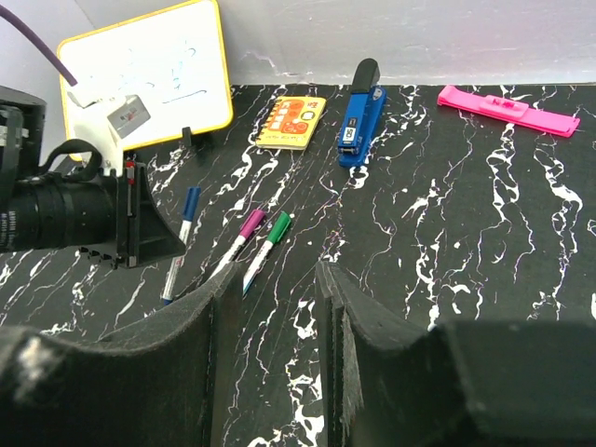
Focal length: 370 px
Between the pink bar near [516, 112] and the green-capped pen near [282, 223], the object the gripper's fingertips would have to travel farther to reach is the pink bar.
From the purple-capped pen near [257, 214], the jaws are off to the right as seen in the photo.
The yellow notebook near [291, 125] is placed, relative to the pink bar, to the left in this shot.
